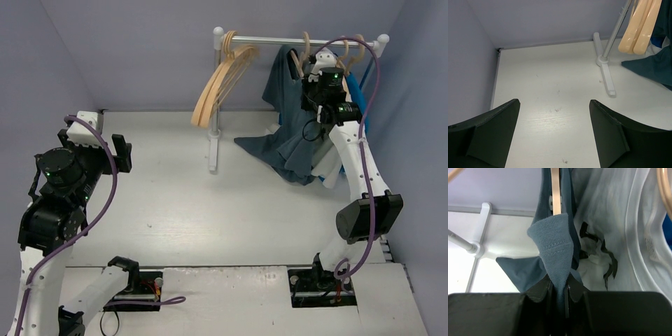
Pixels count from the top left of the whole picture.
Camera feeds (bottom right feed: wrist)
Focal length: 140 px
How far to the side of the end effector does the white printed shirt at [605, 238] lie? Probably 8.9 centimeters right.
Estimate the left/right move needed to align the gripper with the t-shirt at [553, 245]. It comes to 0.4 centimeters left.
Along the approach axis only, how far from the fingertips to the white printed shirt at [605, 238]? Around 11.1 centimeters forward.
